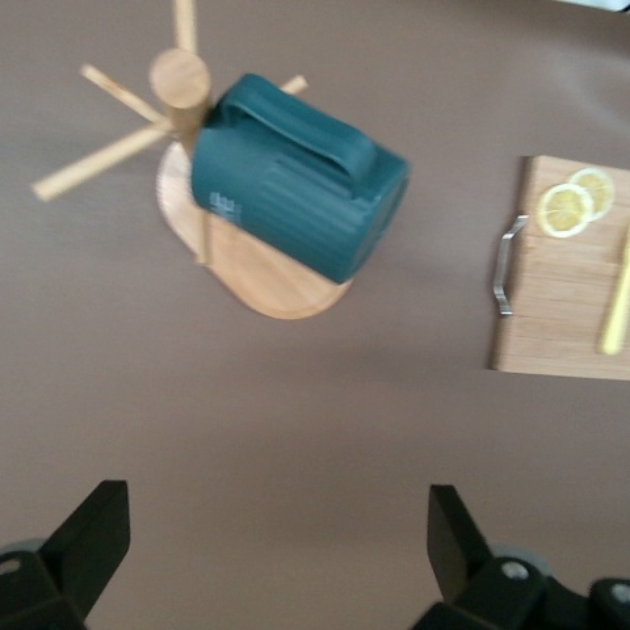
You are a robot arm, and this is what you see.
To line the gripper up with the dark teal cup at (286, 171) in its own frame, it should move 0.2 cm left and 12.6 cm up.
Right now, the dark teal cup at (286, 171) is 15.6 cm from the gripper tips.
